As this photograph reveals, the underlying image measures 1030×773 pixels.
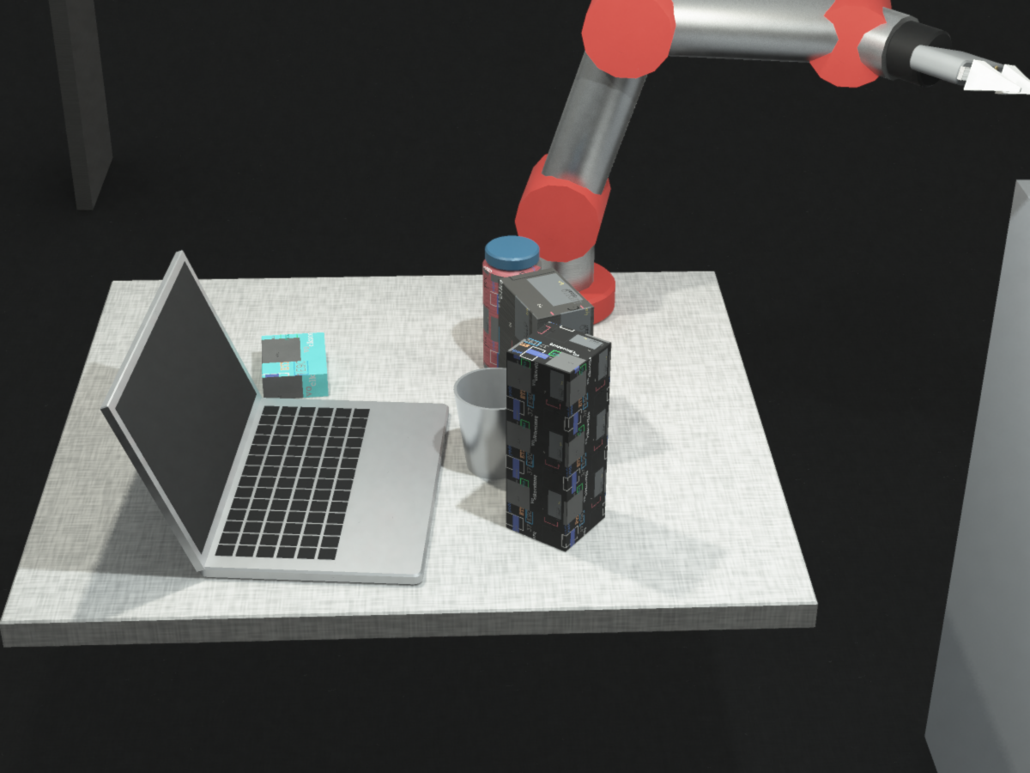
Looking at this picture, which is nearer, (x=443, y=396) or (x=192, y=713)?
(x=443, y=396)

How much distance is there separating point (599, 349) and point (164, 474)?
40.8 centimetres

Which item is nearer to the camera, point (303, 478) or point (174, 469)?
point (174, 469)

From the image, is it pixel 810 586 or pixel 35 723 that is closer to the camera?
pixel 810 586

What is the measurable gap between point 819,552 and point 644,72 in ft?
4.31

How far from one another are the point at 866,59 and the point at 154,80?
3.21 metres

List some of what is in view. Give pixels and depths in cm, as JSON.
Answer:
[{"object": "box", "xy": [294, 366], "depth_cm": 187.9}]

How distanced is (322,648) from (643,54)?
124.6 cm

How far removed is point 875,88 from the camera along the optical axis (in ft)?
15.67

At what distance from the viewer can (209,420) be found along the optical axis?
67.35 inches

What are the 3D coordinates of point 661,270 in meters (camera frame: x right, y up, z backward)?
(0.320, 0.252, -3.835)

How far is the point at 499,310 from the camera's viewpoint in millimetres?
1785

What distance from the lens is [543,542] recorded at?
1.66 meters

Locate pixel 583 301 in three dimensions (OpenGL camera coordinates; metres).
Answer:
(0.067, 0.083, -1.728)

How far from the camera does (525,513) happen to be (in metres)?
1.65

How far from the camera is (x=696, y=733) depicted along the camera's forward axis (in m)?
2.56

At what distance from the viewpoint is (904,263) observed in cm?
387.3

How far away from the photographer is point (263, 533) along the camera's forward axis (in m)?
1.65
